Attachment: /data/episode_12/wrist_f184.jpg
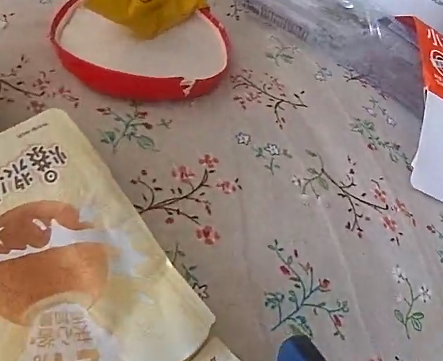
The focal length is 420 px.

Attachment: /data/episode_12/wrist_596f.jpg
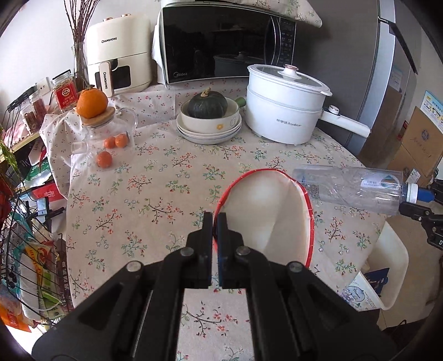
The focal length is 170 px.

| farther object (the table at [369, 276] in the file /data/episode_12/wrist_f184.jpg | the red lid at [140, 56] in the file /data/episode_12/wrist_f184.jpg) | The red lid. |
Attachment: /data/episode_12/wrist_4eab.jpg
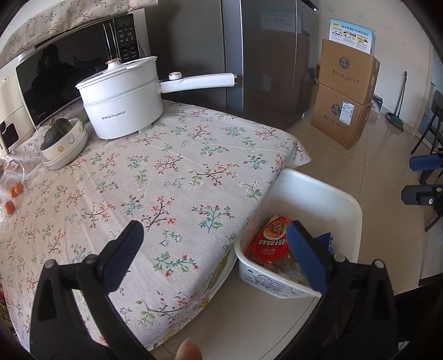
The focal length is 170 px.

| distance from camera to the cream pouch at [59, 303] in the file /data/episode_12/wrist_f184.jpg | 140mm. |
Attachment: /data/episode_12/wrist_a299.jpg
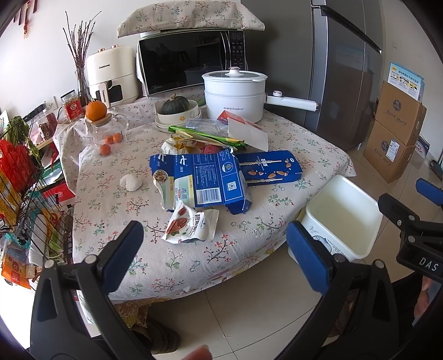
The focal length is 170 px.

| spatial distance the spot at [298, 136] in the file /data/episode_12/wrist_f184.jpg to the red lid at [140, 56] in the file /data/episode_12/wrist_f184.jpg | 111mm. |
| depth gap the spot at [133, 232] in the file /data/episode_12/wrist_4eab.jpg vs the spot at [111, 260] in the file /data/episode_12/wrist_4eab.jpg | 28mm. |
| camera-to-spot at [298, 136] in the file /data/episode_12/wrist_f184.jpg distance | 258mm. |
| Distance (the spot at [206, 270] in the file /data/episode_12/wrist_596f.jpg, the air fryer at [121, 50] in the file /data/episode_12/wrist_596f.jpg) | 589mm. |
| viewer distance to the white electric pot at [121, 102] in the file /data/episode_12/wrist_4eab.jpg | 319mm. |
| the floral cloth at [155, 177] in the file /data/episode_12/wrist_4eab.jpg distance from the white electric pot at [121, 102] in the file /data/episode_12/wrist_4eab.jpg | 200mm. |
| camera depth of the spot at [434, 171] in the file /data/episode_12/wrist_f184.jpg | 260mm. |
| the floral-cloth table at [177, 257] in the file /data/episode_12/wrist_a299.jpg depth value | 252mm. |
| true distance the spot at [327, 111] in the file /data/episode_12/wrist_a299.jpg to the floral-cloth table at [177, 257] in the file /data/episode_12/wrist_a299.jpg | 758mm. |
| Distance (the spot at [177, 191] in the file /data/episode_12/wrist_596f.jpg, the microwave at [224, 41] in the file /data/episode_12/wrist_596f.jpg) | 439mm. |
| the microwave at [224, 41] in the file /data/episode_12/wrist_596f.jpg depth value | 388mm. |
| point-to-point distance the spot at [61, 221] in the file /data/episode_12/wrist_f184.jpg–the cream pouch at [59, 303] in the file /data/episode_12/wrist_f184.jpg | 33mm. |
